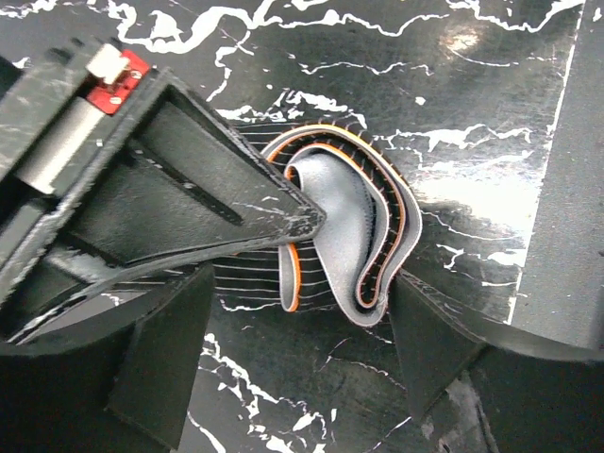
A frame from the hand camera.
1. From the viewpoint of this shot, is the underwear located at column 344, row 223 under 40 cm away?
yes
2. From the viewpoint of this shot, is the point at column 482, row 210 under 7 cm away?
no
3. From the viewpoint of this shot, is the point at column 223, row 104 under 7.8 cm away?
no
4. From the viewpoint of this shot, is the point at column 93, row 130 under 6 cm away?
no
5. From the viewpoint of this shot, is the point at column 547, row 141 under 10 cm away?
no
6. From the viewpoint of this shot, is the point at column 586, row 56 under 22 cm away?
yes
